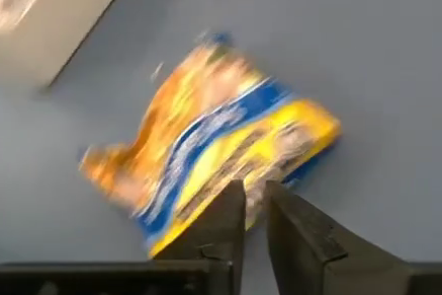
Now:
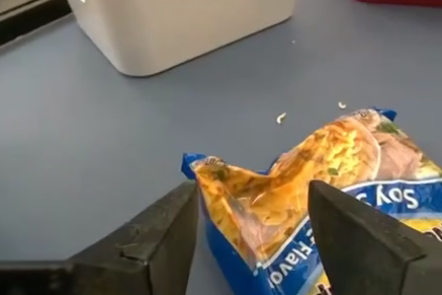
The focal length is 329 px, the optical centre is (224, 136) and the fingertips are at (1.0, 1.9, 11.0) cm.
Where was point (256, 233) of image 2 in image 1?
[135, 190]
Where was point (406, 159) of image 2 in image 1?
[232, 78]
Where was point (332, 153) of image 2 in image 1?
[172, 106]
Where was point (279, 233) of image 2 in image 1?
[151, 182]
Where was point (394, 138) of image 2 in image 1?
[225, 60]
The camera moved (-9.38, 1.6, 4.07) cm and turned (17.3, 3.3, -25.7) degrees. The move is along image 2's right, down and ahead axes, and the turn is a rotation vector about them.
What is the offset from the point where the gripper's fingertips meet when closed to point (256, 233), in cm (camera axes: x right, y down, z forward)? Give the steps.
In image 1: (135, 190)
Lens distortion: small
Without the rotation = (135, 190) rotated by (-17.3, -3.3, 25.7) degrees = (67, 244)
Disparity in x = 67 - 256 = -189 px
Pixels from centre = 67 - 224 = -157 px
Depth = (focal length × move right - pixels from centre × move ahead) / disparity = (329 × (-9.38) - (-157) × 4.07) / (-189) = (-3086.02 - (-638.99)) / (-189) = -2447.03 / (-189) = 12.9 cm
Right of the camera = (x - centre x) × depth / focal length = (256 - 224) × 12.9 / 329 = 1.3 cm
Down from the camera = (y - centre y) × depth / focal length = (233 - 136) × 12.9 / 329 = 3.8 cm
Offset = (right, down, depth) - fingertips = (1.3, 3.8, 12.9) - (1.0, 1.9, 11.0) = (0.3, 1.9, 1.9) cm
Between the fingers? no
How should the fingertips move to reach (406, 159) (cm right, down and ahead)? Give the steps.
In image 1: (232, 78)
Lens distortion: small
Without the rotation = (232, 78) rotated by (-17.3, -3.3, 25.7) degrees = (216, 180)
Disparity in x = 216 - 406 = -190 px
Pixels from centre = 216 - 224 = -8 px
Depth = (focal length × move right - pixels from centre × move ahead) / disparity = (329 × (-9.38) - (-8) × 4.07) / (-190) = (-3086.02 - (-32.56)) / (-190) = -3053.46 / (-190) = 16.1 cm
Right of the camera = (x - centre x) × depth / focal length = (406 - 224) × 16.1 / 329 = 8.9 cm
Down from the camera = (y - centre y) × depth / focal length = (159 - 136) × 16.1 / 329 = 1.1 cm
Offset = (right, down, depth) - fingertips = (8.9, 1.1, 16.1) - (1.0, 1.9, 11.0) = (7.9, -0.8, 5.1) cm
Between the fingers? no
